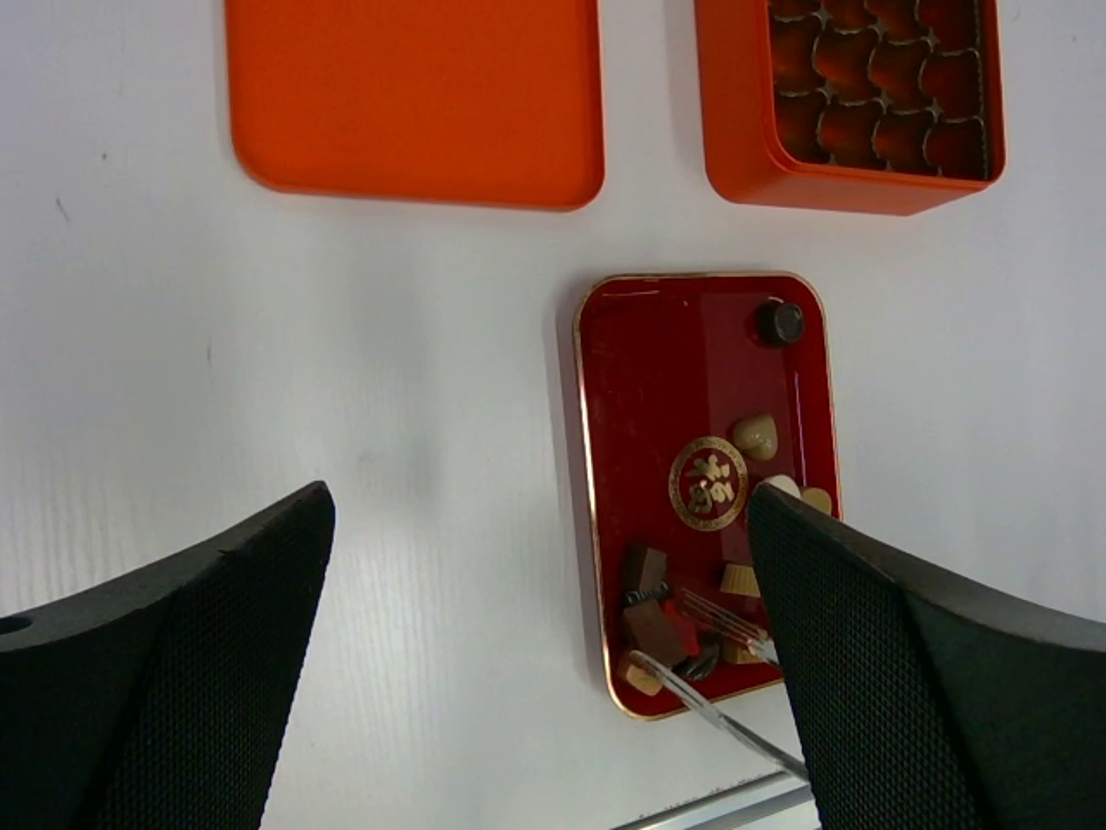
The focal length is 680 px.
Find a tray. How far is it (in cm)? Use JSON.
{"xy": [443, 102], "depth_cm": 34.3}
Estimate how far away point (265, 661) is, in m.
0.114
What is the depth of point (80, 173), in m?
0.285
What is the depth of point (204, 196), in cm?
30.3
